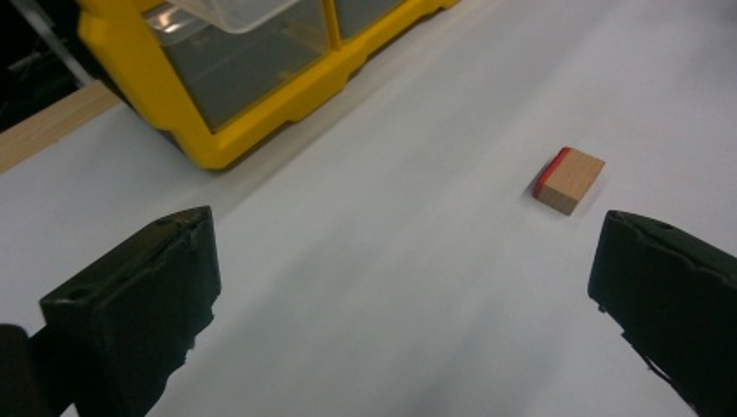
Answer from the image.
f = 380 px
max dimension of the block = 4 cm
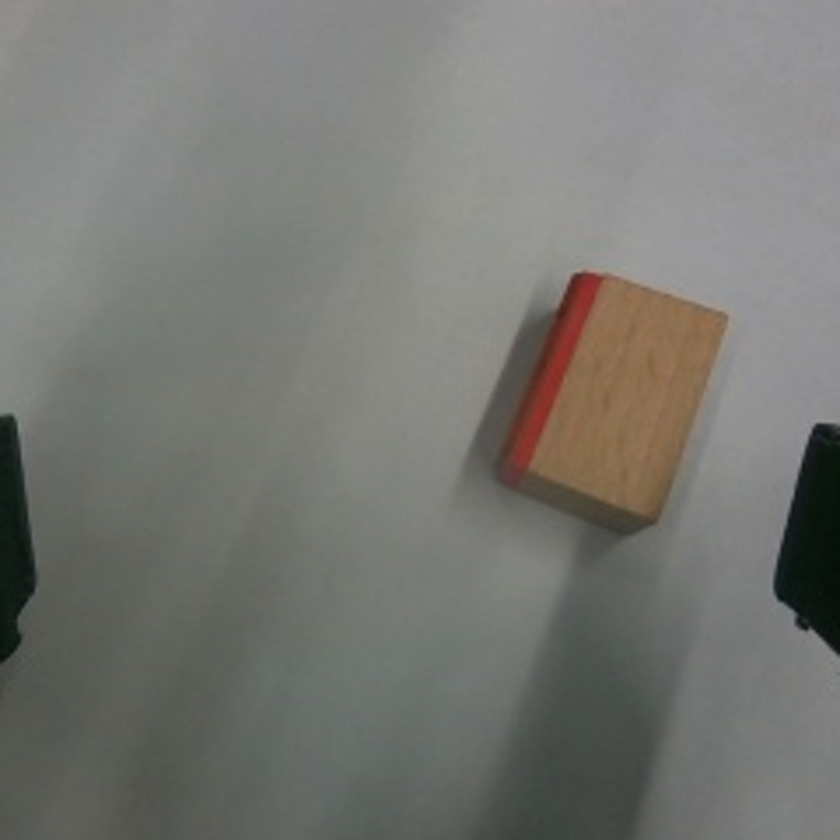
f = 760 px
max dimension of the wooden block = 4 cm
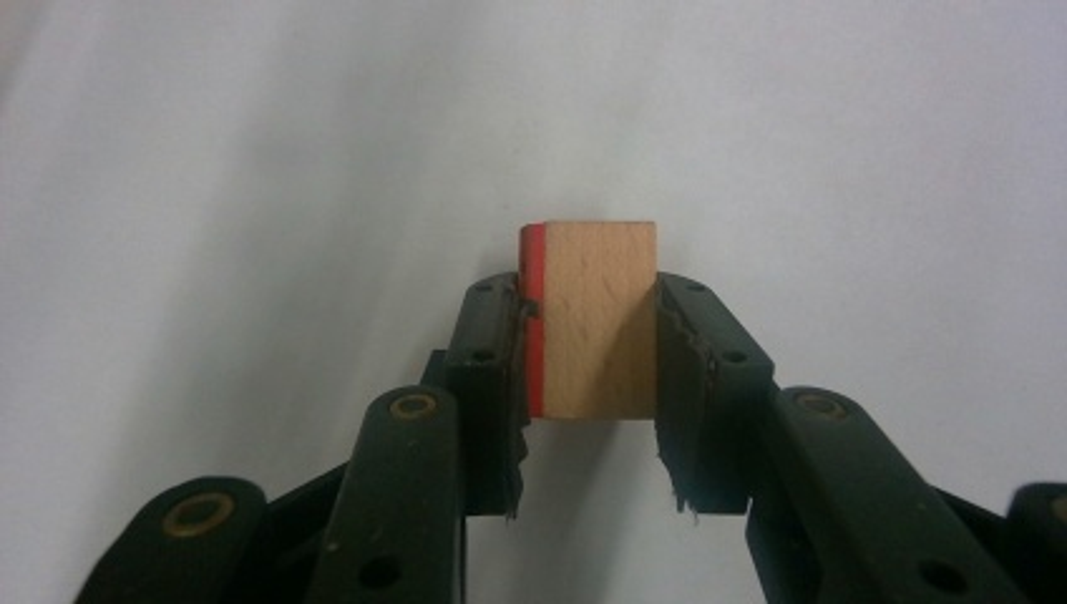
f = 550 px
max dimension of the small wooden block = 3 cm
